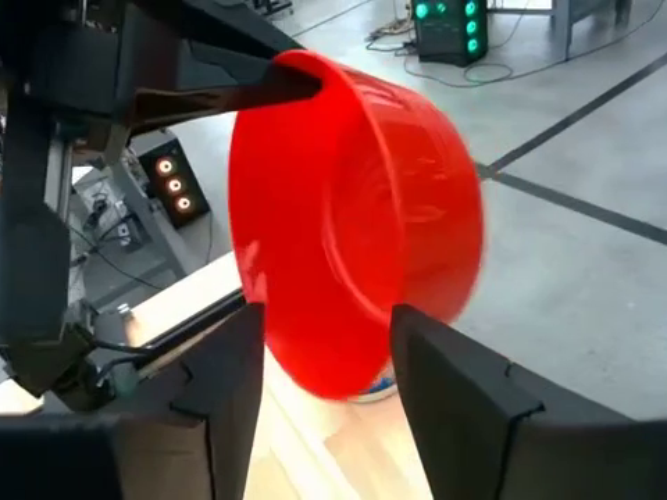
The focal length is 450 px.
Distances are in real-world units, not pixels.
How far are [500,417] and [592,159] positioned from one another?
8.020ft

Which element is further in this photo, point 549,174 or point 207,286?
point 549,174

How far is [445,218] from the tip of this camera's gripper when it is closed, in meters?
0.055

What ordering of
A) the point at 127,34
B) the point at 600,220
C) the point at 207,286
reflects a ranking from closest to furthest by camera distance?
the point at 127,34 → the point at 207,286 → the point at 600,220

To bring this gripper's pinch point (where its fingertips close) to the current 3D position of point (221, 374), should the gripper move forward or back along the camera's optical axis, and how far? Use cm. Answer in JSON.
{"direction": "back", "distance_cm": 4.2}

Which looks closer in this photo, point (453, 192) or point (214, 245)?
point (453, 192)

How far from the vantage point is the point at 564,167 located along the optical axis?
2.183 metres

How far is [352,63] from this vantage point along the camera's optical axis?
3859 mm

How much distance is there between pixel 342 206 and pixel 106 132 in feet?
0.349

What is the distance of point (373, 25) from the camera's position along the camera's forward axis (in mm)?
4376

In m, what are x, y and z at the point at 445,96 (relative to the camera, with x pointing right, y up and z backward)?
(0.725, 1.008, -3.038)

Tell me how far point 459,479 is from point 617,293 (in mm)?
1771

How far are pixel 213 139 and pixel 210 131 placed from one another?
0.194 metres

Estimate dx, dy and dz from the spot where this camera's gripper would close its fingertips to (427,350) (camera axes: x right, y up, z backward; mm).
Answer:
(17, 0, 23)

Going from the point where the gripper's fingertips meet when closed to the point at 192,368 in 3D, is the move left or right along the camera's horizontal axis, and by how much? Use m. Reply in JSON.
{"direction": "left", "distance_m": 0.022}

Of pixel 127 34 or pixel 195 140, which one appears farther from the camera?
pixel 195 140

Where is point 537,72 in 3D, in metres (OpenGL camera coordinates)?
(1.265, 1.109, -2.942)

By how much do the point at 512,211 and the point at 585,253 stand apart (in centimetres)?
36.8

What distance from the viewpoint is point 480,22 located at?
3157 millimetres

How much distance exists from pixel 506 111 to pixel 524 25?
1248mm

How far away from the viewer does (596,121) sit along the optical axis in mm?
2384

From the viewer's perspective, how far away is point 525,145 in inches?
94.05

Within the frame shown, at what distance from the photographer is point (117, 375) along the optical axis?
0.550 meters

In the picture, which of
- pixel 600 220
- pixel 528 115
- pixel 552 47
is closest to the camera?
pixel 600 220

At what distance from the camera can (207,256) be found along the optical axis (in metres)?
2.286

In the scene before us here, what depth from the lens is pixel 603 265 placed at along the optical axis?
169.4 cm

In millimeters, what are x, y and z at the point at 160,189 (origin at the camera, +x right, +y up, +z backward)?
(-962, 336, -2429)
